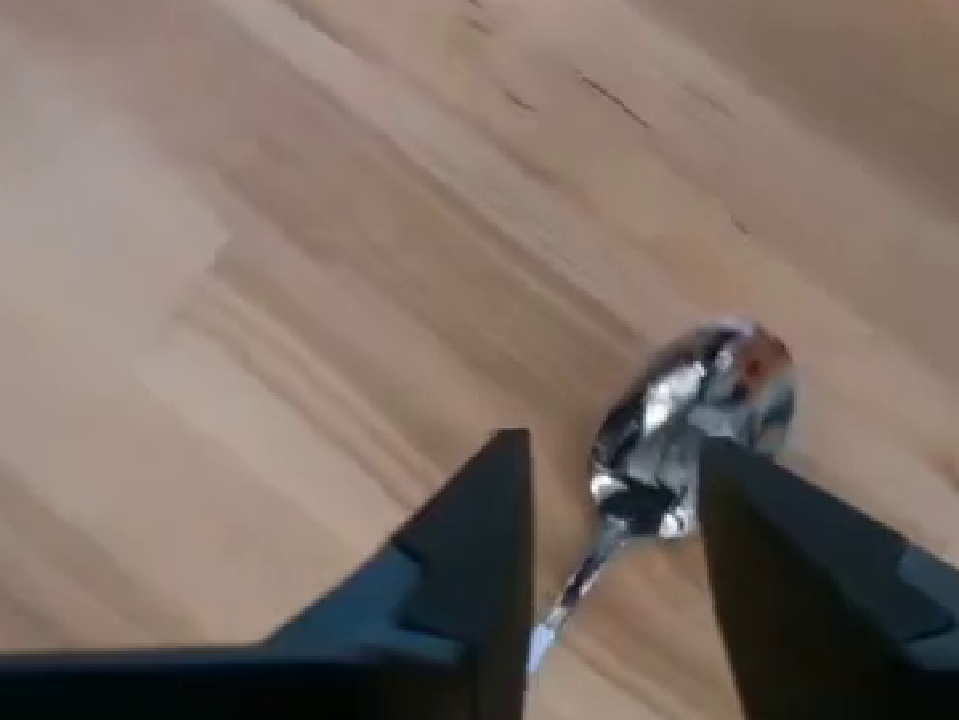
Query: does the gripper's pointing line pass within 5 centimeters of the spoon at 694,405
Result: Yes.
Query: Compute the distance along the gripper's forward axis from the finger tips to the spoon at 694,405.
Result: Roughly 5.6 centimeters.
